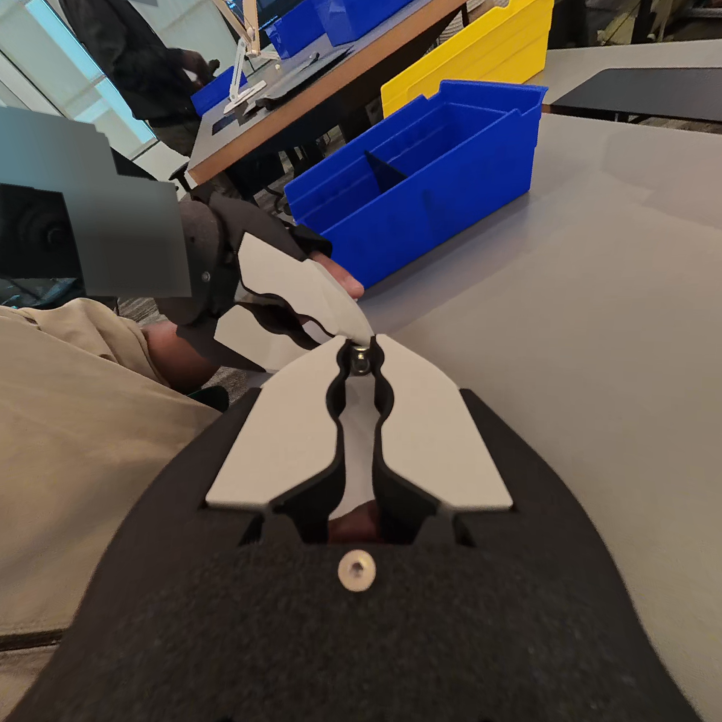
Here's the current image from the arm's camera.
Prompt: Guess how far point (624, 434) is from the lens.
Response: 20.3 cm

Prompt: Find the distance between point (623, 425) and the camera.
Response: 20.6 cm

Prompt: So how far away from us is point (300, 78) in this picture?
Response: 59.9 cm

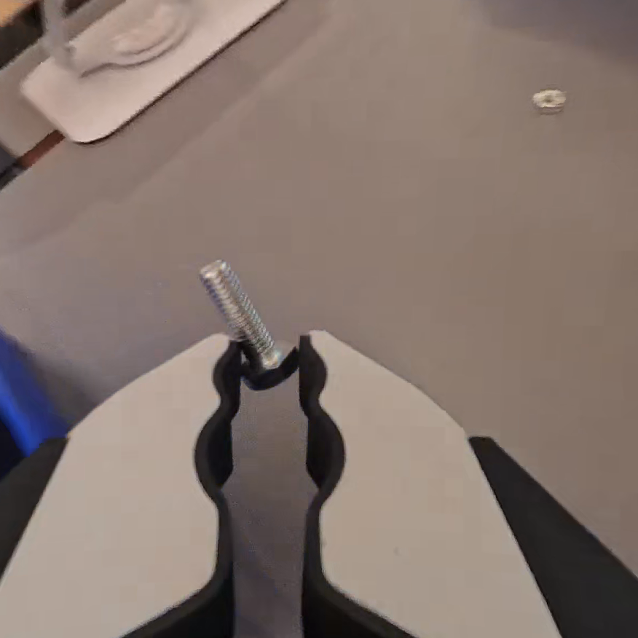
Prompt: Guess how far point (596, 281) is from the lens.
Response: 29.1 cm

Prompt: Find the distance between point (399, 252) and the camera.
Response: 33.2 cm

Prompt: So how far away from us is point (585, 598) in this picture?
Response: 6.9 cm

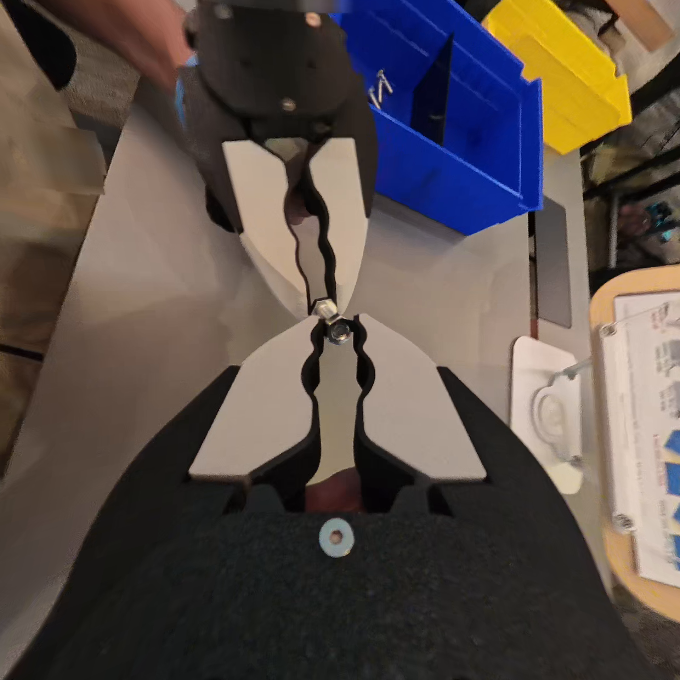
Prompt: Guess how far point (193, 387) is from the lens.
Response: 25.9 cm

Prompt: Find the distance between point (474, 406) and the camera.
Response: 8.0 cm

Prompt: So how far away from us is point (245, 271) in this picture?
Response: 29.4 cm

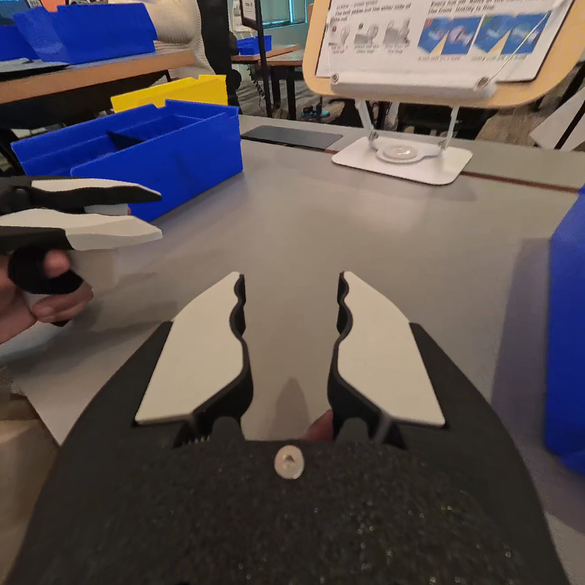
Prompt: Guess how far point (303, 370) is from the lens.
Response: 20.8 cm

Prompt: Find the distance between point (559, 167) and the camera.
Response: 40.7 cm

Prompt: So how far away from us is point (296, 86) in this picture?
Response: 435.7 cm

